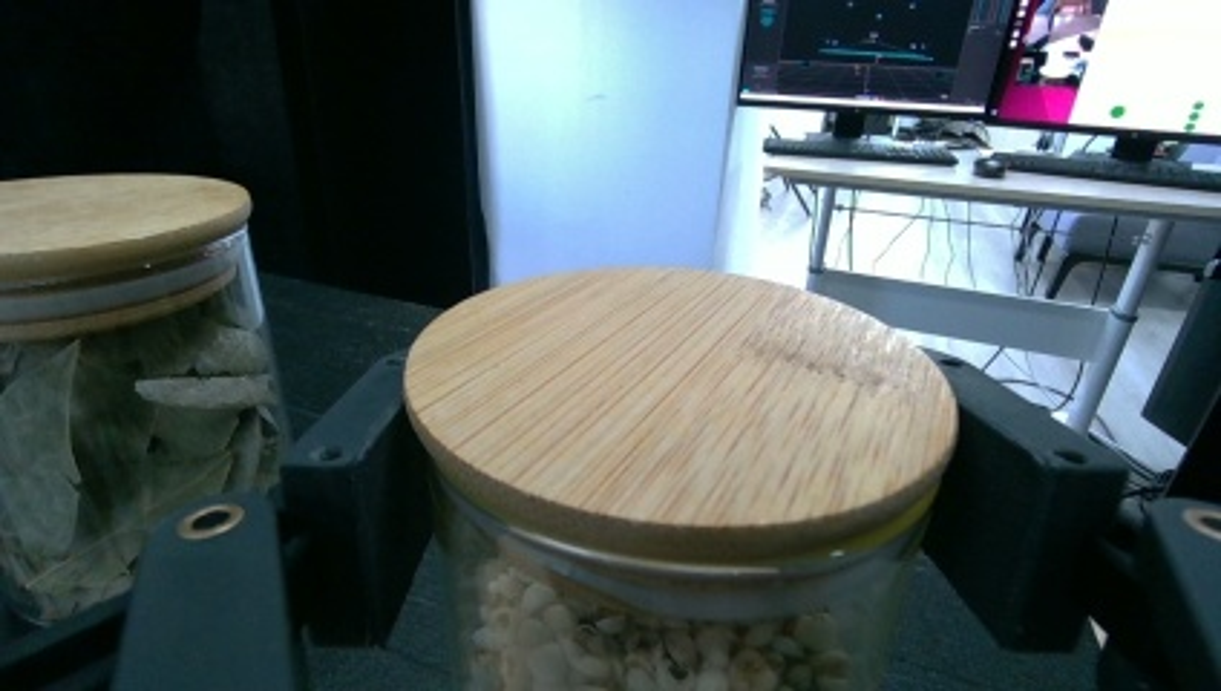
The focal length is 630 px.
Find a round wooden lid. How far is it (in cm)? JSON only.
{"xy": [675, 413], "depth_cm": 6.9}
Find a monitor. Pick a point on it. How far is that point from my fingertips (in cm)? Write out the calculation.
Where the fingertips would meet: pixel (657, 380), depth: about 11.2 cm
Monitor: pixel (853, 59), depth: about 154.7 cm
Ahead = object depth - fingertip depth = 154.7 - 11.2 = 143.5 cm
Right of the fingertips: about 60.1 cm
Down from the fingertips: about -71.5 cm
Total distance = sqrt(ahead^2 + right^2 + down^2) = sqrt(143.5^2 + 60.1^2 + (-71.5)^2) = 171.2 cm
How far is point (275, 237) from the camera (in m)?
1.467
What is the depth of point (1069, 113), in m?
1.450
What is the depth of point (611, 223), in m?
1.821
